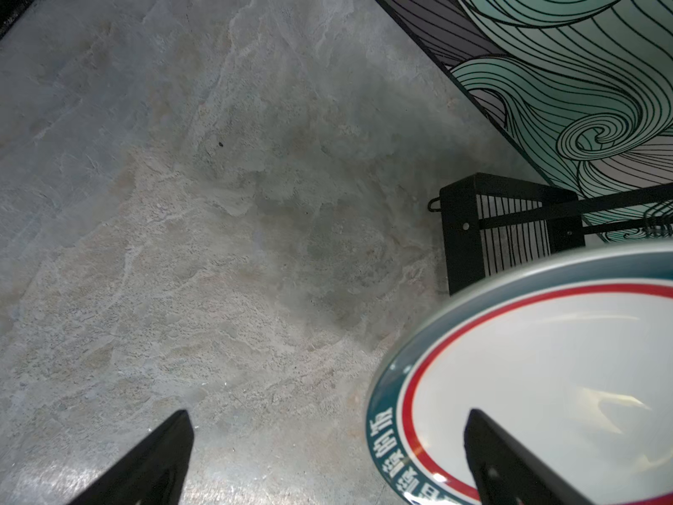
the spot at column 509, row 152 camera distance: 0.51 metres.
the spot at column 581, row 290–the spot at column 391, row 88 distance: 0.35 metres.
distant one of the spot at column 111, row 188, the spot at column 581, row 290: The spot at column 111, row 188.
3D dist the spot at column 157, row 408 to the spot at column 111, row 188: 0.17 metres.
